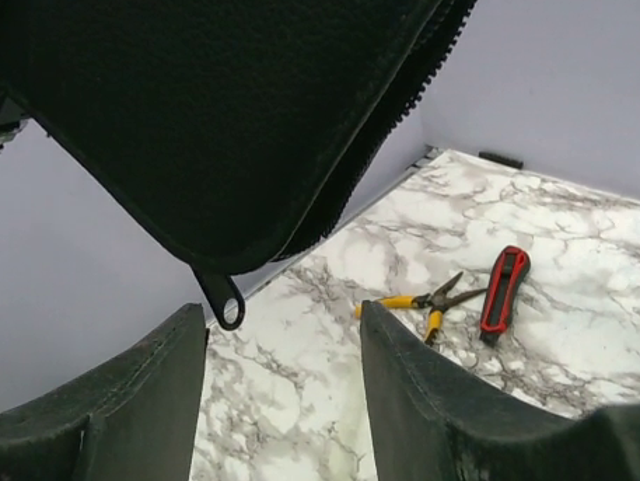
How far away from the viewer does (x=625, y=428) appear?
33mm

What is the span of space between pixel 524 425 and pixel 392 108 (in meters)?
0.054

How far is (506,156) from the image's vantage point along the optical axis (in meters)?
0.880

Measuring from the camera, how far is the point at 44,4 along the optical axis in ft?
0.382

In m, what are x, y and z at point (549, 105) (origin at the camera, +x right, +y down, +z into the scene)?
(0.316, -0.185, 0.764)

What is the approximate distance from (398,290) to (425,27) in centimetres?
65.4

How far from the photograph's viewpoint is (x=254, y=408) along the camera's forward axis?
637 mm

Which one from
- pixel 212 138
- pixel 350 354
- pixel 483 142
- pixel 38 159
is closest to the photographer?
pixel 212 138

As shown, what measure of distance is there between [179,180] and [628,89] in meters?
0.707

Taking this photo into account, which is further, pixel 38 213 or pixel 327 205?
pixel 38 213

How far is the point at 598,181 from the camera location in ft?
2.539

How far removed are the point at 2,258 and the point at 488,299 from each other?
56.1 centimetres

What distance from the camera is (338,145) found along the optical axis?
0.091 metres

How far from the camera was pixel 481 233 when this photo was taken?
0.766m

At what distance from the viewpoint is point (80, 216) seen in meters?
0.645

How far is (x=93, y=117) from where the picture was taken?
0.387ft

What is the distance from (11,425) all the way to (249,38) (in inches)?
2.68

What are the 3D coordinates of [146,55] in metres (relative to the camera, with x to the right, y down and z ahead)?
(-0.033, -0.035, 0.104)

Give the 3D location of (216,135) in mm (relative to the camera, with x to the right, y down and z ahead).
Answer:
(-19, -19, 101)

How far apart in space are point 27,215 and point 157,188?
0.577 metres

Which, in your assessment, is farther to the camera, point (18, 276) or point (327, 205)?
point (18, 276)

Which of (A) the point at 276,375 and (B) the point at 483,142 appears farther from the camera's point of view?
(B) the point at 483,142

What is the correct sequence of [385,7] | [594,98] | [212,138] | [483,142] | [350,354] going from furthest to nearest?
[483,142] > [594,98] > [350,354] > [212,138] > [385,7]
